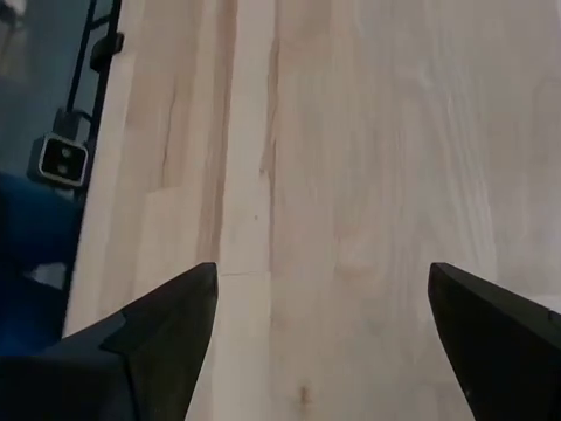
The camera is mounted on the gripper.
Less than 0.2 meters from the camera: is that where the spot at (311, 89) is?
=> No
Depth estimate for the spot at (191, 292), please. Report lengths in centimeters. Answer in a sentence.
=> In this image, the depth of the spot at (191, 292) is roughly 8 centimeters.
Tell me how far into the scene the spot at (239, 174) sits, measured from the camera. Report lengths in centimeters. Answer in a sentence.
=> Seen from the camera, the spot at (239, 174) lies at a depth of 30 centimeters.
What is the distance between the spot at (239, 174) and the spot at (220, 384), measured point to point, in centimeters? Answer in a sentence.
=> The direct distance between the spot at (239, 174) and the spot at (220, 384) works out to 15 centimeters.
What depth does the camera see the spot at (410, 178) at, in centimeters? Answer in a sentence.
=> Relative to the camera, the spot at (410, 178) sits at a depth of 23 centimeters.
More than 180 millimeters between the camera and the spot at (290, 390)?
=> Yes
